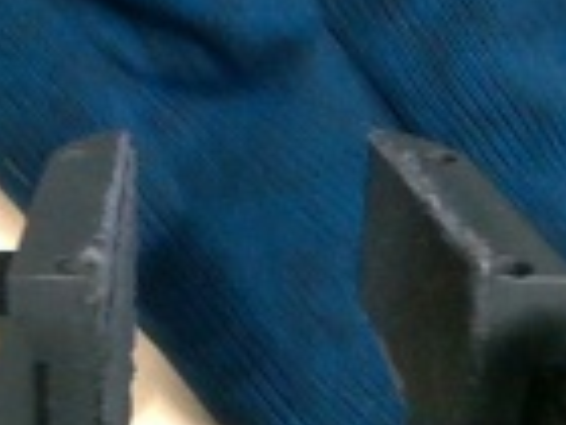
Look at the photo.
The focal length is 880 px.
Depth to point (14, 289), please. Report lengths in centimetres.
7.1 centimetres

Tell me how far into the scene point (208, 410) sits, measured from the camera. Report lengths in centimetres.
14.2 centimetres

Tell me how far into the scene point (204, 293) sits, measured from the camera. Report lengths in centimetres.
13.9 centimetres

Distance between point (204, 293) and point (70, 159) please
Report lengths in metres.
0.053 metres

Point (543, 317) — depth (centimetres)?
7.7 centimetres

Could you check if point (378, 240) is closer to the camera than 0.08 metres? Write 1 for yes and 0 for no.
0

